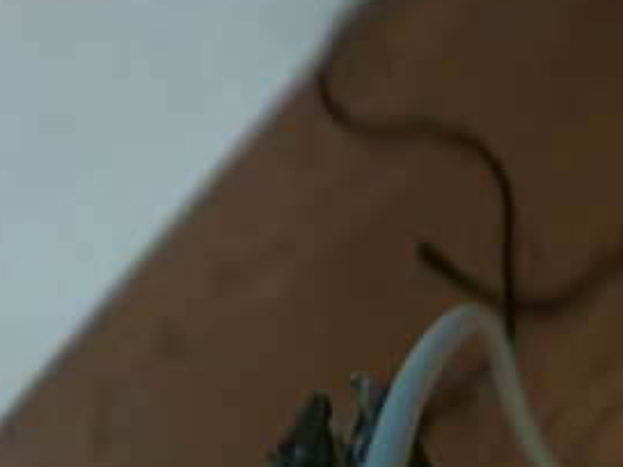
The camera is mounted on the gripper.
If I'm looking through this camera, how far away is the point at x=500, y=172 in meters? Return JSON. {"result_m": 0.486}
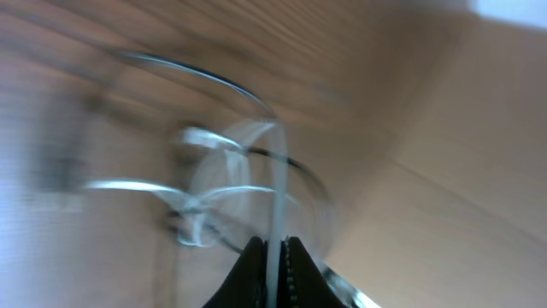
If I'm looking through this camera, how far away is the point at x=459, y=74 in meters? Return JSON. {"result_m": 0.704}
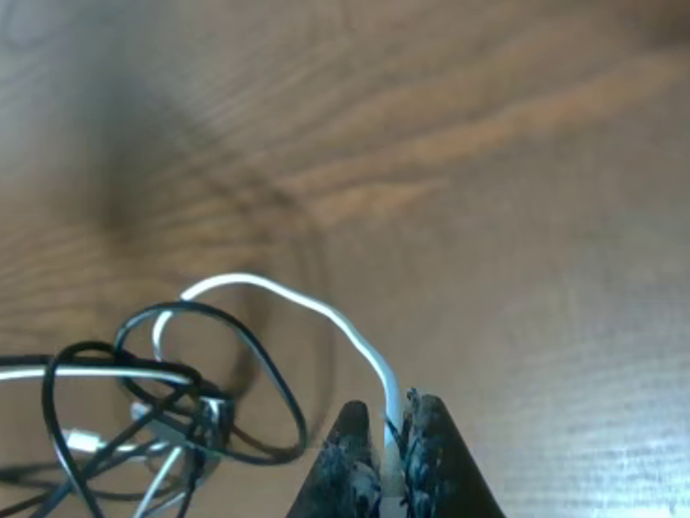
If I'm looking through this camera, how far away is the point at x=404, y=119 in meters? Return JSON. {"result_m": 0.274}
